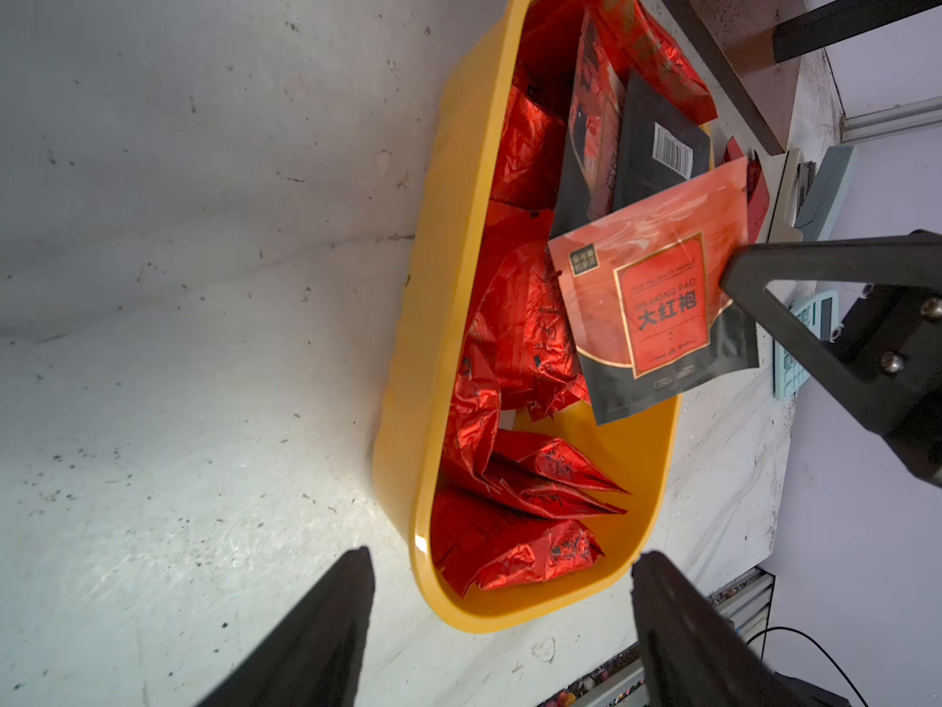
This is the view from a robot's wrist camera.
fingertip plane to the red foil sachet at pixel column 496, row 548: 1.7 inches
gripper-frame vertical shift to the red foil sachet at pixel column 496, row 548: 1.9 inches down
